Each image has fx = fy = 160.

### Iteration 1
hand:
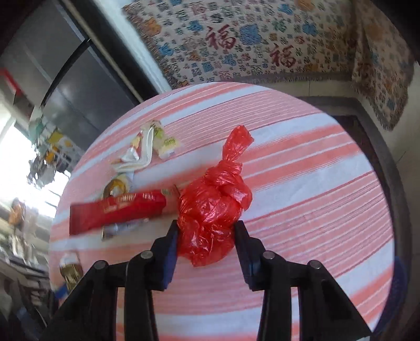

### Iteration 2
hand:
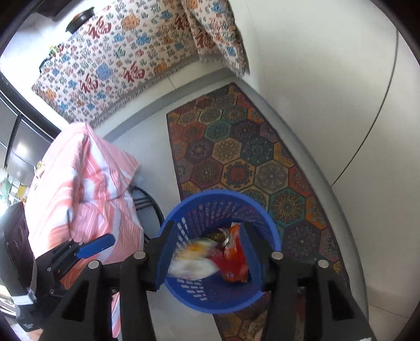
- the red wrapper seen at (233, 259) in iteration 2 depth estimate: 39.0 cm
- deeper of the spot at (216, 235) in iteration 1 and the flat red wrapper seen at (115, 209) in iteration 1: the flat red wrapper seen at (115, 209) in iteration 1
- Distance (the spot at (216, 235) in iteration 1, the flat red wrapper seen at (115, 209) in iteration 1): 9.6 cm
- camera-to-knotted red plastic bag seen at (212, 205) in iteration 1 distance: 11.8 cm
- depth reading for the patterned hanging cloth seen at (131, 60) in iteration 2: 57.6 cm
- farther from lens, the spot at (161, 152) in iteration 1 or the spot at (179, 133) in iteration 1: the spot at (179, 133) in iteration 1
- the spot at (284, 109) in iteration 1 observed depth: 19.7 cm
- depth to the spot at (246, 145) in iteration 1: 14.8 cm
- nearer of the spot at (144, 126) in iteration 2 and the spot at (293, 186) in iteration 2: the spot at (293, 186) in iteration 2
